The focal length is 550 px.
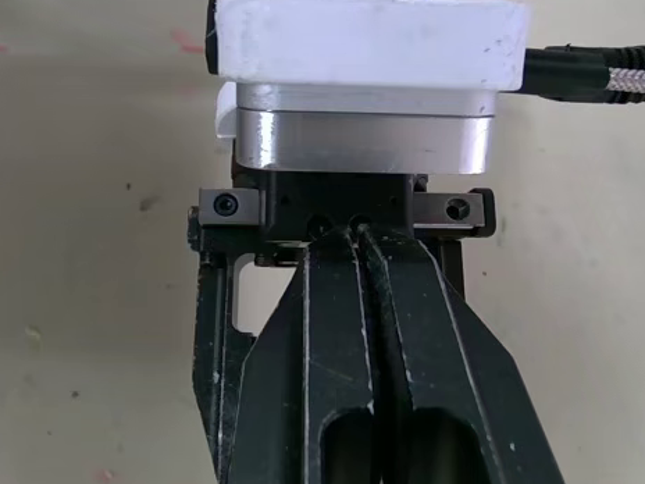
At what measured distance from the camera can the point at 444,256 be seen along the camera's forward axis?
138 millimetres

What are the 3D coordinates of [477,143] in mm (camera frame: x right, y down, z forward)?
(27, -17, 93)

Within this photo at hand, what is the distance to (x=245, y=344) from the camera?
0.121 metres

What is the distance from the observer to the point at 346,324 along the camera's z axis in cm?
6.6

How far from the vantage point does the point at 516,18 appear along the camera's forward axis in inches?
3.16

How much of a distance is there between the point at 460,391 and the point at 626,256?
0.210 meters

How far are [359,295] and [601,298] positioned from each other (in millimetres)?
193

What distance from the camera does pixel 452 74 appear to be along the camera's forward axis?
3.26 inches

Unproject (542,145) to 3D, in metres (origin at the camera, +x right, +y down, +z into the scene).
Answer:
(0.099, -0.044, 0.245)

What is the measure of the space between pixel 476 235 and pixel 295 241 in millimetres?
48

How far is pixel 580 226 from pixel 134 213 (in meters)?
0.187

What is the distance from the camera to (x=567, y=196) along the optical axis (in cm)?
23.9

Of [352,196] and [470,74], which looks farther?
[352,196]

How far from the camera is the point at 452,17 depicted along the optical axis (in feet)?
0.262

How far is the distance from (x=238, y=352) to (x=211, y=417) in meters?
0.015

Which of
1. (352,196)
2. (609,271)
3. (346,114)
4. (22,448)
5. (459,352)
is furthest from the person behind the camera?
(609,271)

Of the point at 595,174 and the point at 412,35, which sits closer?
the point at 412,35

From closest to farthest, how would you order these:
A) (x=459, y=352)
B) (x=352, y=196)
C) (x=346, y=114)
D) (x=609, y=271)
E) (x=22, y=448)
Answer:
(x=459, y=352) < (x=346, y=114) < (x=352, y=196) < (x=22, y=448) < (x=609, y=271)

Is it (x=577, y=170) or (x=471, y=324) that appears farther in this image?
(x=577, y=170)

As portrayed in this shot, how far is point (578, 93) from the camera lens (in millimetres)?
88

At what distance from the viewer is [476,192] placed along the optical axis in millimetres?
137

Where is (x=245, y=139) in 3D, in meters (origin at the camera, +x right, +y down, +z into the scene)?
(-0.014, -0.018, 0.094)

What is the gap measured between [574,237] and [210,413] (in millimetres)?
180
